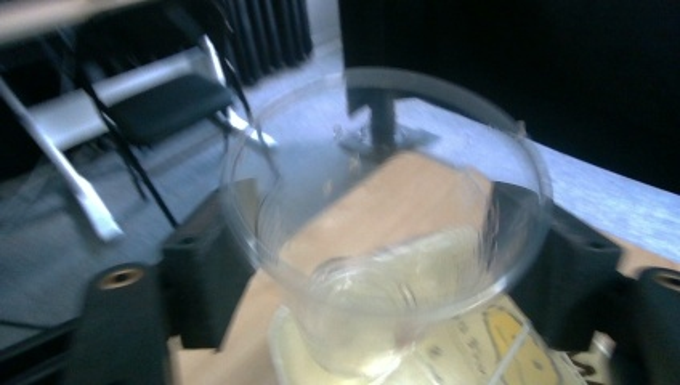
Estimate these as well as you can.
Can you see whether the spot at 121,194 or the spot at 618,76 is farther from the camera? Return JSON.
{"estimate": "spot at 121,194"}

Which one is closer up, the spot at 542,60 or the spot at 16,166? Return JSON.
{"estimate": "spot at 542,60"}

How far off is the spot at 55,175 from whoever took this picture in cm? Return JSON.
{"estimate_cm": 155}

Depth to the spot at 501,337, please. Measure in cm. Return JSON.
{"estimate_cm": 31}

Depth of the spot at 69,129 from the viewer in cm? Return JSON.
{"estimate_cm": 136}

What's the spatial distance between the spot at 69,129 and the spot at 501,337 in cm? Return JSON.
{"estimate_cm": 165}

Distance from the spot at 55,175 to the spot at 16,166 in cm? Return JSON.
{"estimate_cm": 14}

